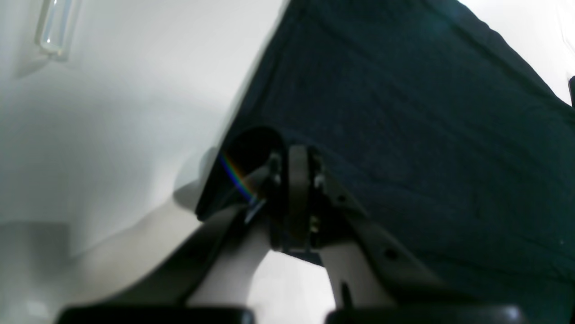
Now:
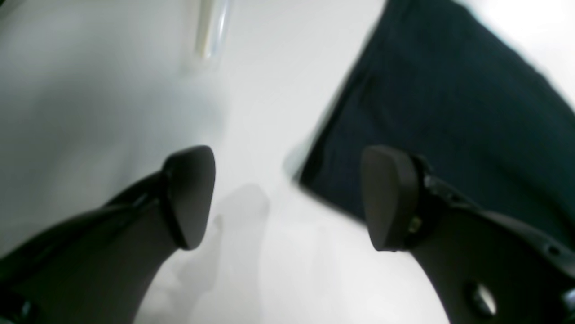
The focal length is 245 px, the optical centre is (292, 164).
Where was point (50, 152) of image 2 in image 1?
out of view
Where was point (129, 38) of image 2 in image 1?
out of view
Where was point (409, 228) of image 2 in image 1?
on the gripper
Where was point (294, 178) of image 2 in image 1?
[195, 207]
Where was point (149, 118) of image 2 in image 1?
out of view
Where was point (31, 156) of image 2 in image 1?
out of view
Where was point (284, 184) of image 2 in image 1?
[182, 217]
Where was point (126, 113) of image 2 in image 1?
out of view
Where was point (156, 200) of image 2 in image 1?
on the gripper
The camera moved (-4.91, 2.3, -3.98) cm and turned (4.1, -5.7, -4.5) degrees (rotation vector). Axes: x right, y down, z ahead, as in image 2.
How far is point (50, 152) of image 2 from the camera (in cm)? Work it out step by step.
Match in image 1: out of view, so can't triangulate
Estimated depth ≈ 16.6 cm
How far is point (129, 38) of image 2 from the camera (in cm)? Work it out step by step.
Match in image 1: out of view, so can't triangulate
Estimated depth ≈ 19.8 cm
